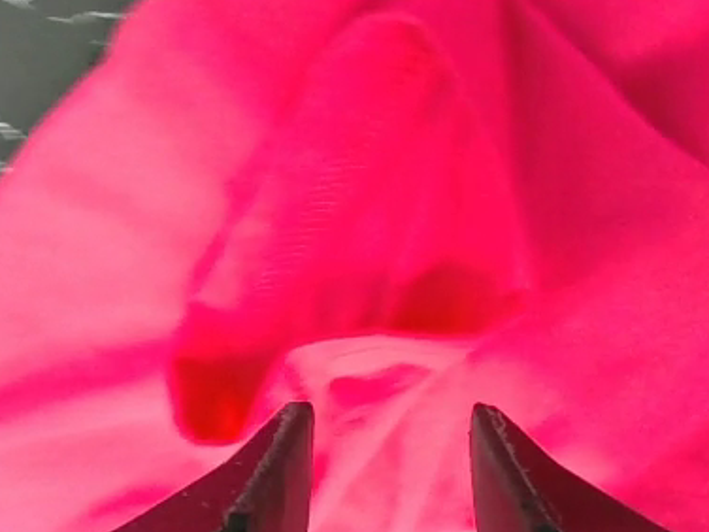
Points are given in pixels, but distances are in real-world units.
Question: how far apart the spot at 625,236 and the spot at 323,308
Answer: roughly 3.0 in

Question: how far apart the spot at 653,491 and the spot at 344,351
Answer: roughly 3.4 in

Question: how far apart the spot at 315,517 and the spot at 32,82
Answer: roughly 5.5 in

Question: Along the viewing direction, how far away is the spot at 315,517?
Answer: roughly 8.4 in

